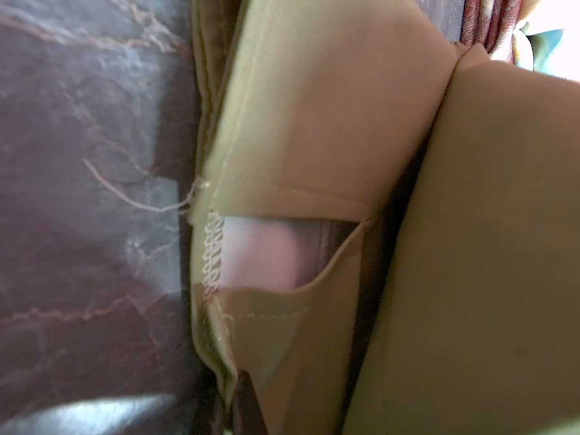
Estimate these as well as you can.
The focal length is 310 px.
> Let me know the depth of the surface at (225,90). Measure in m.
~0.070 m
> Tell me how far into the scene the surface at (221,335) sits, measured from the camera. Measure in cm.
~8.5 cm
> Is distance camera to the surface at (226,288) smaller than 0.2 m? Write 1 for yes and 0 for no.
1
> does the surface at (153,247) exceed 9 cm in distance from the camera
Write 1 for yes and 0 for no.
0
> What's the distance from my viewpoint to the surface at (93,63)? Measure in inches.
~2.1 in
